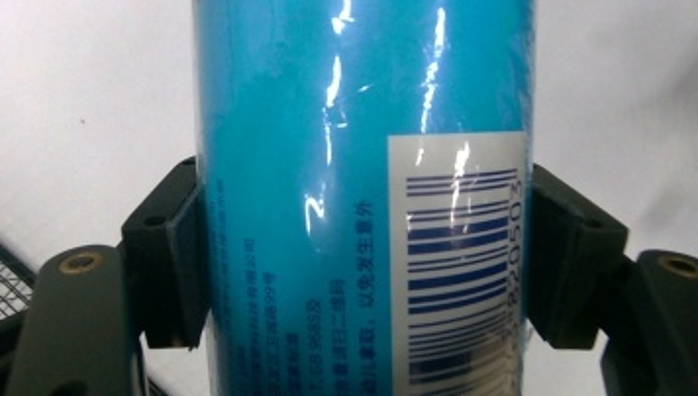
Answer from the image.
### Quick one: depth of the spot at x=585, y=73?
(A) 266 mm (B) 388 mm
A

### Does the spot at x=289, y=28 fall at a range of less than 50 mm from the camera?
(A) No (B) Yes
A

### Compute the depth of the spot at x=304, y=293 in camera coordinates.
(A) 151 mm (B) 69 mm
B

### Judging from the image, how far is the spot at x=585, y=283 from the spot at x=428, y=318?
(A) 33 mm (B) 184 mm (C) 104 mm (D) 59 mm
A

### The spot at x=428, y=318: more than 91 mm from the lens or not?
(A) Yes (B) No
B

### Give me the range from the camera to the spot at x=379, y=383.
(A) 114 mm (B) 71 mm
B

### What's the z-distance of the spot at x=408, y=4 from the camera?
(A) 108 mm (B) 63 mm (C) 186 mm
B

### Tell me the distance between the spot at x=289, y=28 and the spot at x=304, y=293.
(A) 11 mm (B) 5 mm (C) 21 mm (D) 42 mm
D

